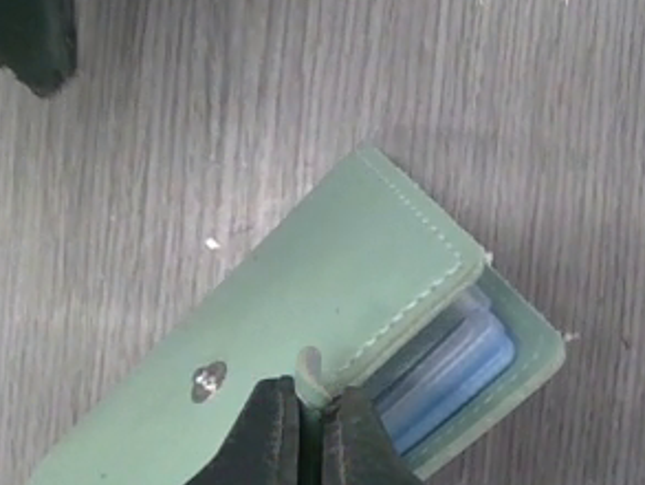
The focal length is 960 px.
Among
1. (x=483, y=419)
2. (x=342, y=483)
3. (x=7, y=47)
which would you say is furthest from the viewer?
(x=7, y=47)

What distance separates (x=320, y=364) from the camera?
158mm

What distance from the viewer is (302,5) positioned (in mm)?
229

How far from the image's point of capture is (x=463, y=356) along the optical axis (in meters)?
0.17

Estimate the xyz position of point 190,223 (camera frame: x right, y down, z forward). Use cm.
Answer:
(-3.2, -0.4, 23.1)

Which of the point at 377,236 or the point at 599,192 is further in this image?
the point at 599,192

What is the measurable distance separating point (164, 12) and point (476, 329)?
118 millimetres

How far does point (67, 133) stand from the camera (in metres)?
0.24

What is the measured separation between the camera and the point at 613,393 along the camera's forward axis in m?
0.21

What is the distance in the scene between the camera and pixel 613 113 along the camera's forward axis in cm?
21.8

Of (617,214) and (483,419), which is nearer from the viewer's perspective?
(483,419)

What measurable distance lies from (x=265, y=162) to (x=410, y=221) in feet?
0.22

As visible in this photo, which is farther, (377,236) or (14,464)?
(14,464)

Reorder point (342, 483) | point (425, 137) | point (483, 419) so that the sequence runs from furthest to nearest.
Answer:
1. point (425, 137)
2. point (483, 419)
3. point (342, 483)

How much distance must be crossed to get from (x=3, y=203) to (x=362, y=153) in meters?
0.09

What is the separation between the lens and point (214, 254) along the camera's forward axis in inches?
9.06

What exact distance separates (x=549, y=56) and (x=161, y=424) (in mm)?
119

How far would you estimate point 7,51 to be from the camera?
203 millimetres

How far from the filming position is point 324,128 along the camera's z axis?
0.745 feet

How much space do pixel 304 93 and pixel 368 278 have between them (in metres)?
0.07

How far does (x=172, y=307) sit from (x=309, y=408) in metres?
0.10

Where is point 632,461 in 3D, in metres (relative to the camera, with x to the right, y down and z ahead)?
(0.071, 0.050, 0.214)

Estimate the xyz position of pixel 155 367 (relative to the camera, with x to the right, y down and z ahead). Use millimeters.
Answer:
(-37, 28, 212)
